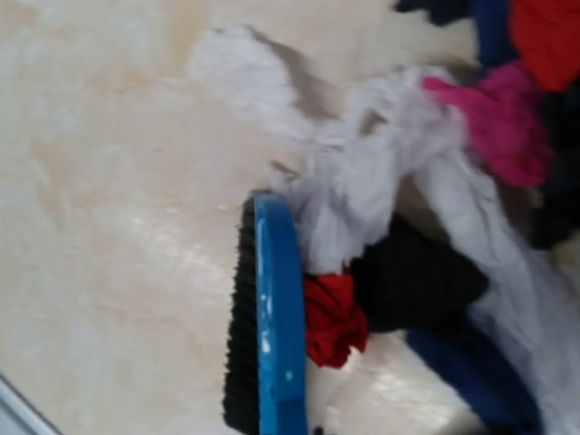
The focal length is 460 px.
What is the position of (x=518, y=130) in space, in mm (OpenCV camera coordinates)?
(65, -24, 119)

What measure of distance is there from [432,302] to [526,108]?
6.4 cm

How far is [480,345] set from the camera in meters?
0.142

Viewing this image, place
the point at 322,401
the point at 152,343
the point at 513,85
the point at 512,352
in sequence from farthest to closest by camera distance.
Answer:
the point at 152,343, the point at 322,401, the point at 512,352, the point at 513,85

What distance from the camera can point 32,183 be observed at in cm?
21.4

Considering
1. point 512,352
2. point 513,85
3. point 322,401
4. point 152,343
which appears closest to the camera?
point 513,85

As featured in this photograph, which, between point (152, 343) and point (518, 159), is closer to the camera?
point (518, 159)

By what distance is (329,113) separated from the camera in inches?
6.45

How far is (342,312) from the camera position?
0.140 metres

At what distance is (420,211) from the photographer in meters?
0.156

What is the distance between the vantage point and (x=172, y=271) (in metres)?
0.190

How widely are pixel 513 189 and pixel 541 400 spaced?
70mm

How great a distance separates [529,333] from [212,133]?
136 mm

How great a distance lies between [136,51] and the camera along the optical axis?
0.622 ft

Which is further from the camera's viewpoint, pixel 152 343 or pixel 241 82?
pixel 152 343

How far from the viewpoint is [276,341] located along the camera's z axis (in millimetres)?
103

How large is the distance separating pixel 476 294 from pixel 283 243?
0.066 meters

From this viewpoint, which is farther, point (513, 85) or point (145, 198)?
point (145, 198)

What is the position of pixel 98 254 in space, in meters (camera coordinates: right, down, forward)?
(-0.086, 0.017, 0.202)

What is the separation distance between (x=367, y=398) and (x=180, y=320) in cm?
8.3

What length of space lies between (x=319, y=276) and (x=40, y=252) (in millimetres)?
153

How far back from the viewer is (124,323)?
200mm

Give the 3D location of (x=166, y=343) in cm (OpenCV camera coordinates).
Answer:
(-5.2, 5.4, 19.3)
